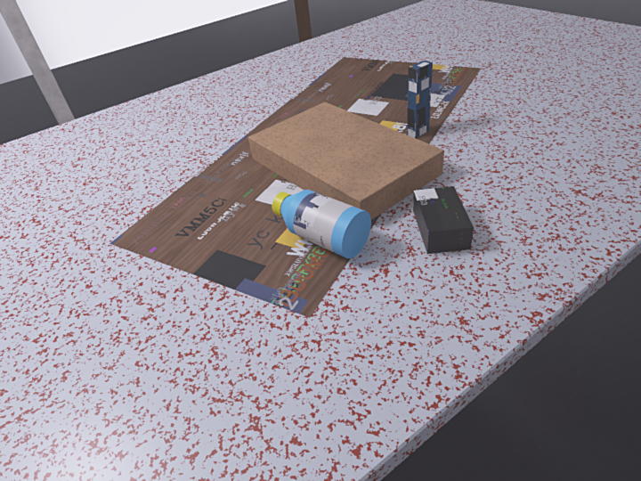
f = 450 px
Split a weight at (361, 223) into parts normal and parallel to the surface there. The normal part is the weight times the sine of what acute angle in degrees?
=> 0
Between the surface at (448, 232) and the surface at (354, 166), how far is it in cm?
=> 17
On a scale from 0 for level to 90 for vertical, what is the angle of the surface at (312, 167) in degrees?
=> 1
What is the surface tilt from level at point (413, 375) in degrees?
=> 0
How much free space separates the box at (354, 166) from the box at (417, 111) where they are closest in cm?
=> 5
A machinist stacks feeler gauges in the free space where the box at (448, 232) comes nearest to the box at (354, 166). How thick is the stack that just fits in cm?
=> 3
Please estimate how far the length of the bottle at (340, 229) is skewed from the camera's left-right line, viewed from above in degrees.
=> 39
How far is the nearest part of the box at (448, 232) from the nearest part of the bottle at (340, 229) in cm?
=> 6
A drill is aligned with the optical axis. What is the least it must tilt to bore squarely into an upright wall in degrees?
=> 41
